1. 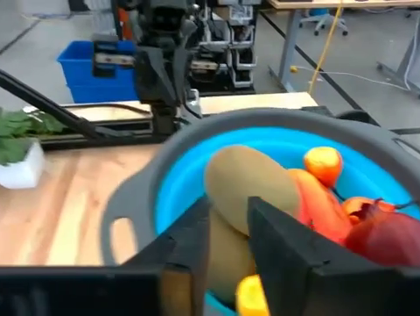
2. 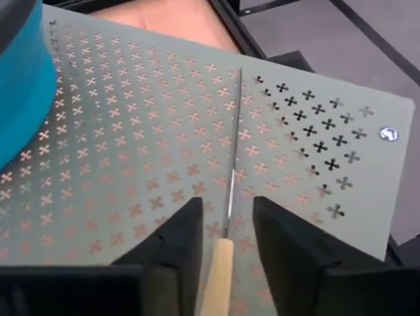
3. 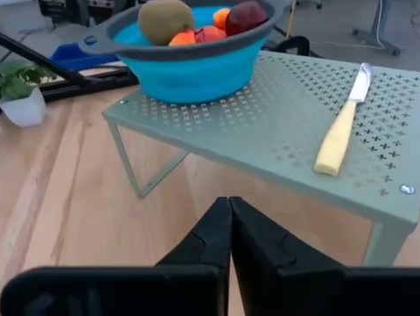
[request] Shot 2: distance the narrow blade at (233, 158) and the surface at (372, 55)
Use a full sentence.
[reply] The straight-line distance between the narrow blade at (233, 158) and the surface at (372, 55) is 1685 mm.
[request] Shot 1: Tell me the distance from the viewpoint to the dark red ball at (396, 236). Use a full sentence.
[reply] The camera sees the dark red ball at (396, 236) at a depth of 152 mm.
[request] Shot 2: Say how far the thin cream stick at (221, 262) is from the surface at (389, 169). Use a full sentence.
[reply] The thin cream stick at (221, 262) and the surface at (389, 169) sit about 96 mm from each other.
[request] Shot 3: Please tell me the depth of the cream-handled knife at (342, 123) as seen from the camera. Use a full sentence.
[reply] The cream-handled knife at (342, 123) is at a depth of 262 mm.
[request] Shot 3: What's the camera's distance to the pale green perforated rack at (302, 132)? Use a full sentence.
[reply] The pale green perforated rack at (302, 132) is at a depth of 274 mm.
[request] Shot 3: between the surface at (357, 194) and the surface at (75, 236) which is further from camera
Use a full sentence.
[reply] From the camera's viewpoint, the farther of the surface at (357, 194) and the surface at (75, 236) is the surface at (75, 236).
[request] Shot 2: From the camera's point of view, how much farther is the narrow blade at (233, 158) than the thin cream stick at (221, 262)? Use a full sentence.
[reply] Seen from the camera, the narrow blade at (233, 158) lies further off than the thin cream stick at (221, 262) by about 30 mm.
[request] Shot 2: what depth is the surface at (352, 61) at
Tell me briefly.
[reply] The depth of the surface at (352, 61) is 1503 mm.
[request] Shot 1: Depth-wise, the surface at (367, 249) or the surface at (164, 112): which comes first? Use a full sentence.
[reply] Of the surface at (367, 249) and the surface at (164, 112), the lower depth value goes to the surface at (367, 249).
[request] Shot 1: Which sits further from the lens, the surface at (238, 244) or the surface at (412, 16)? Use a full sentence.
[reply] Of the surface at (412, 16) and the surface at (238, 244), the one farther from the camera is the surface at (412, 16).
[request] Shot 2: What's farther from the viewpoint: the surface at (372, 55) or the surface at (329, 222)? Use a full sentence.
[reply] Of the surface at (372, 55) and the surface at (329, 222), the one with the larger depth is the surface at (372, 55).
